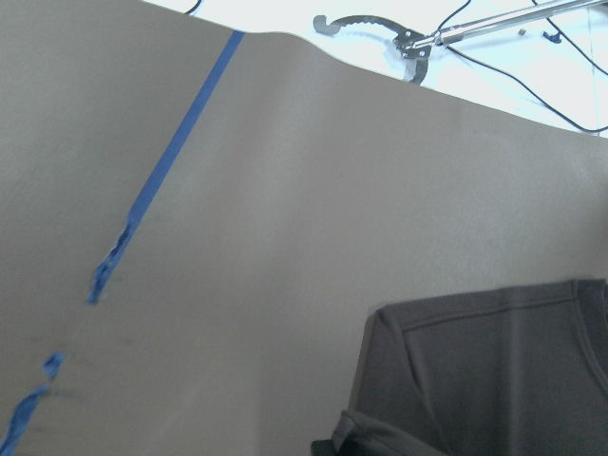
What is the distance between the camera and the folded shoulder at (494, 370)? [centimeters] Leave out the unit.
27.0
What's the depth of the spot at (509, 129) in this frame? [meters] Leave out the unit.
0.372
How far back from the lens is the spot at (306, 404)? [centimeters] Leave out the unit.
24.7
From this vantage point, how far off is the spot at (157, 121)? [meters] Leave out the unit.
0.329
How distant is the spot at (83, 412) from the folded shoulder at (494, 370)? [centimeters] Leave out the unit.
23.6
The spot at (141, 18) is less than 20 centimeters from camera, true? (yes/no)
No
